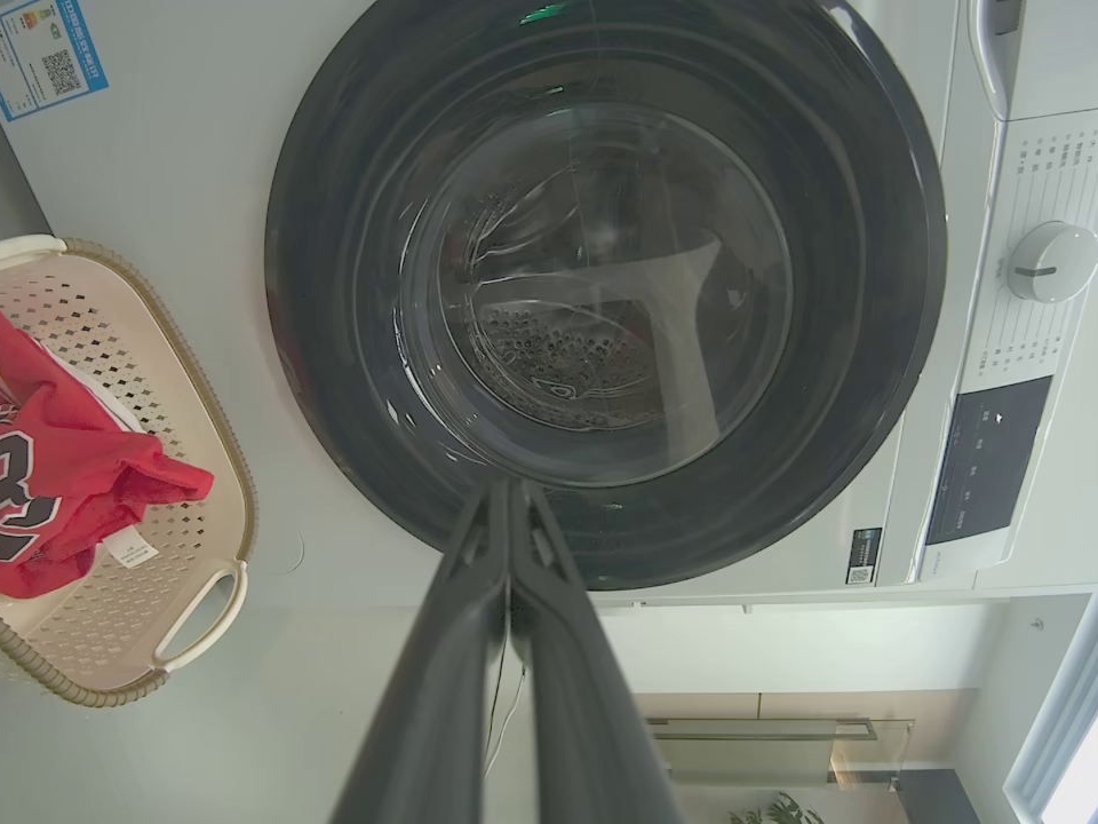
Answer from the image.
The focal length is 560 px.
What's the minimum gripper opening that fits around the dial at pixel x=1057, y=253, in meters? about 0.052 m
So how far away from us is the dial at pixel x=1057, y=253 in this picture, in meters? about 0.331 m
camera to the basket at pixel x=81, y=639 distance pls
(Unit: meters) about 0.407 m
